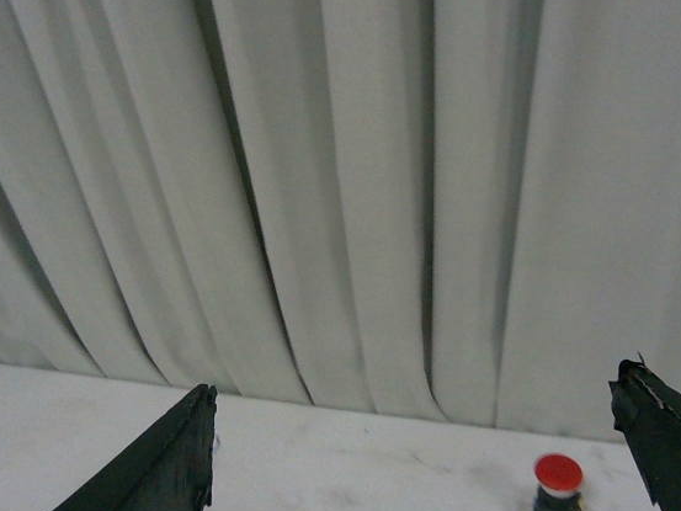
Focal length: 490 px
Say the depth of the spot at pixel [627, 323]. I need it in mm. It's roughly 416 mm from the lens.
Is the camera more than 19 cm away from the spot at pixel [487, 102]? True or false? true
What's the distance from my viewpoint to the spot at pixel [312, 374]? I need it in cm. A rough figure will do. Its depth is about 58 cm.
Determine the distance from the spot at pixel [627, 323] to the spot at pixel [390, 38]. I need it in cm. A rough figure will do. Approximately 31 cm.
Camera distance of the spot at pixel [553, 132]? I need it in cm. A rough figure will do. Around 36 cm.
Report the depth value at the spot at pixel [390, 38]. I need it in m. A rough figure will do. Roughly 0.37 m.
